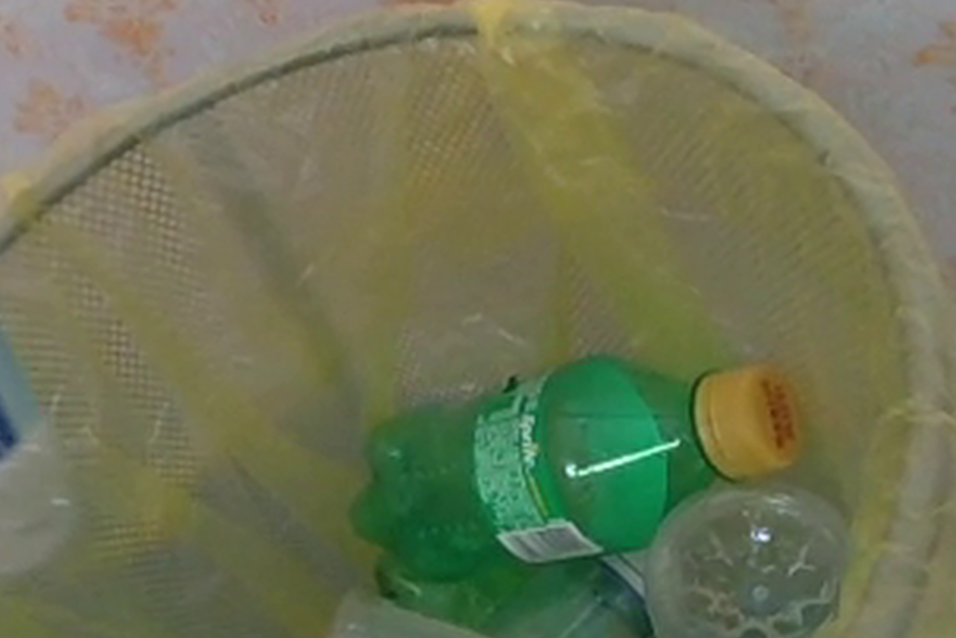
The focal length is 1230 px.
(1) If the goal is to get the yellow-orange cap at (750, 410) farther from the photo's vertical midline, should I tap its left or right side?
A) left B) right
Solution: A) left
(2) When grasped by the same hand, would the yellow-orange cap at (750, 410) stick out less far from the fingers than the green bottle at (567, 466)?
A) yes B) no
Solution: A) yes
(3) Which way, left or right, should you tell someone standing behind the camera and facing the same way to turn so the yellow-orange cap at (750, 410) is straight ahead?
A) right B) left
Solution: A) right
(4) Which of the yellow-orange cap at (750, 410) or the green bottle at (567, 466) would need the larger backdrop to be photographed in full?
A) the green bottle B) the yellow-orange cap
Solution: A) the green bottle
